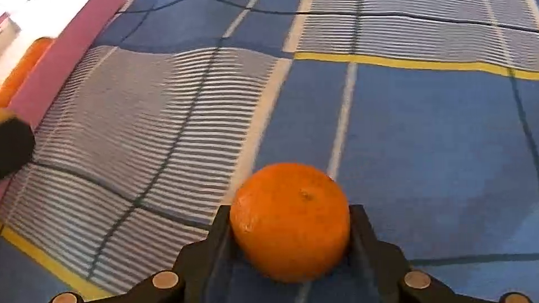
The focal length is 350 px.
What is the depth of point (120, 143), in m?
0.171
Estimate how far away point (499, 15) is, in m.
0.198
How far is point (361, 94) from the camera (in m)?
0.170
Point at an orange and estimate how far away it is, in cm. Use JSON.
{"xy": [289, 217], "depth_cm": 9.9}
